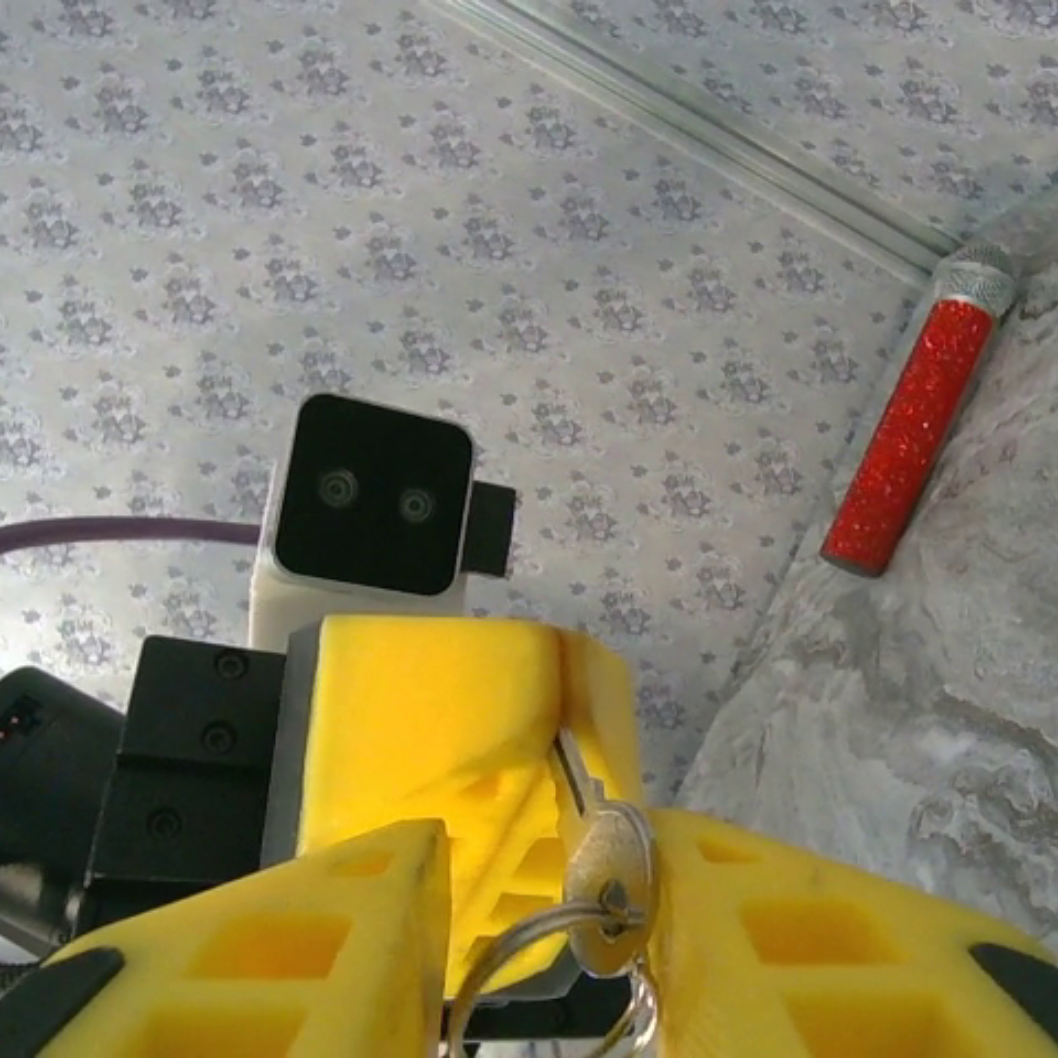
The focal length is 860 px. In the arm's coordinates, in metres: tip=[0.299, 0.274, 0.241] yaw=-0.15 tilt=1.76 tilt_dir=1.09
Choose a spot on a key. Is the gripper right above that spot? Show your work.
Key: pixel (600, 887)
Spot straight below the gripper: (568, 868)
Error right in the picture ~ 0.002 m
Error up in the picture ~ -0.004 m
Picture right, in the arm's axes = (cos(yaw), sin(yaw)) = (cos(-0.15), sin(-0.15)) = (0.989, -0.149)
Picture up, in the arm's axes = (-sin(yaw), cos(yaw)) = (0.149, 0.989)
Move = error right * picture right + error up * picture up = 0.002 * (0.989, -0.149) + (-0.004) * (0.149, 0.989) = (0.001, -0.004) m
Target = tip + move = (0.299, 0.274) + (0.001, -0.004) = (0.300, 0.270) m
Length of the move = sqrt(0.001**2 + (-0.004)**2) = 0.004 m
Lined up (within 0.02 m)? 0.004 < 0.02, so yes
